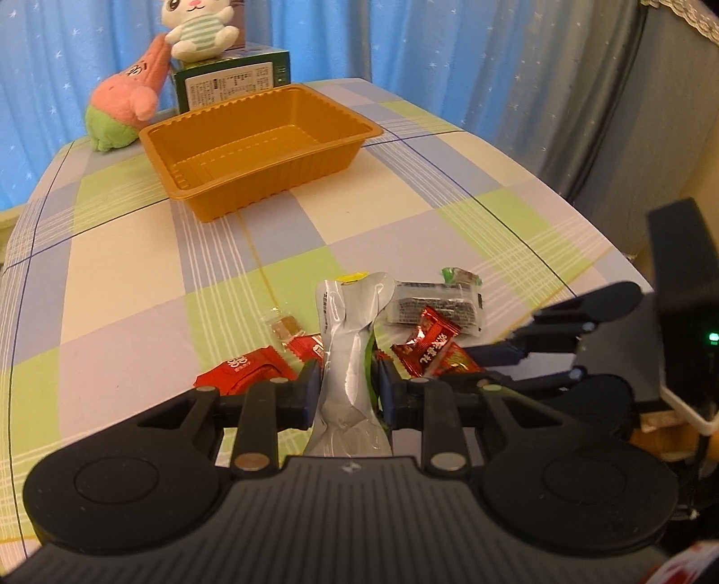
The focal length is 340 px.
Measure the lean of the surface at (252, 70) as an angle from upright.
5°

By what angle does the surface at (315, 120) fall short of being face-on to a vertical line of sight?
76°

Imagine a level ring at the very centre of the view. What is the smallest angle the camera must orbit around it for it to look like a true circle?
39°

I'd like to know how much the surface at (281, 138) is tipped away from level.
4°

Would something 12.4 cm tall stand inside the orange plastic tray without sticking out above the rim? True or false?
False

